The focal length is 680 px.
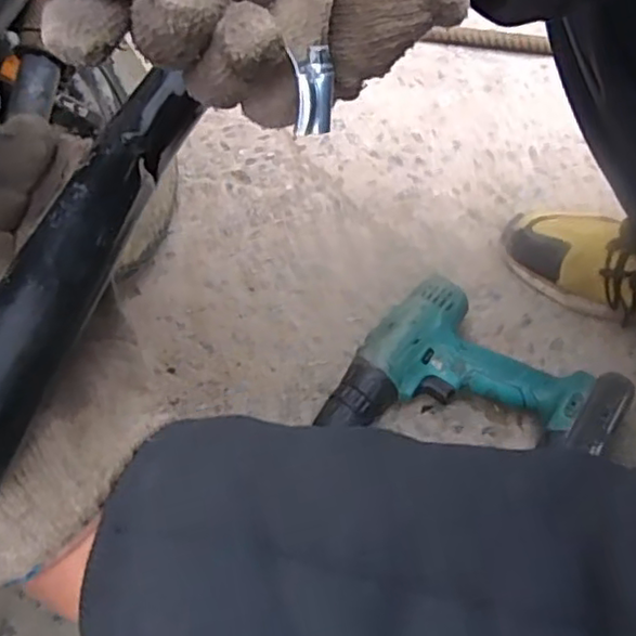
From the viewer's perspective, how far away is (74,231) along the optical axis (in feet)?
0.764

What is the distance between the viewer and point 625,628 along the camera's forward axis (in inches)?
7.18

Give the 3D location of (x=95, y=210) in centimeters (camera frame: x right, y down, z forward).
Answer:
(-8.0, -4.0, 24.2)

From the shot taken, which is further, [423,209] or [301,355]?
[423,209]

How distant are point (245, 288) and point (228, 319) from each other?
0.037 m

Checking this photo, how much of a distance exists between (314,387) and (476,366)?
0.137 meters

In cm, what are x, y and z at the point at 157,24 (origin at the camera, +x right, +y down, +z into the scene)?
(-4.6, -8.5, 18.9)

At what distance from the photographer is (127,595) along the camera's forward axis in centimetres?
21.7

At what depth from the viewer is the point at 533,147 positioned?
0.760 m

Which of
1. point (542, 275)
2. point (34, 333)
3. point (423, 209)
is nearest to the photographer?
point (34, 333)

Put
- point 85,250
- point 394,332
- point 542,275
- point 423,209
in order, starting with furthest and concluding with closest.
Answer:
point 423,209 > point 542,275 > point 394,332 > point 85,250

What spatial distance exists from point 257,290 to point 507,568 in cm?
46.8

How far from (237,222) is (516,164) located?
12.61 inches

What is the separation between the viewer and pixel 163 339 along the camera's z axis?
61.8 cm

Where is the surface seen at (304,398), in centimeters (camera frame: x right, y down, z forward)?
(-1.2, 6.5, 59.4)

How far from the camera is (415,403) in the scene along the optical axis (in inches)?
23.07

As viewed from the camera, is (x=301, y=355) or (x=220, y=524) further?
(x=301, y=355)

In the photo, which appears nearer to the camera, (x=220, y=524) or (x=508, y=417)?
(x=220, y=524)

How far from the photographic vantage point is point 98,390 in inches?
9.95

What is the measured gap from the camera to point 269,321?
2.067ft

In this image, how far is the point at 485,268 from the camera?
2.189ft

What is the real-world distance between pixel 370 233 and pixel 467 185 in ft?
0.415

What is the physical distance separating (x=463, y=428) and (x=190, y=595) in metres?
0.398
